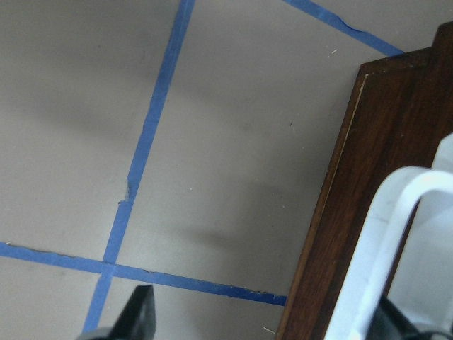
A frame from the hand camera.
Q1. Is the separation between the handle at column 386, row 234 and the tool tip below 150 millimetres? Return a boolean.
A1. True

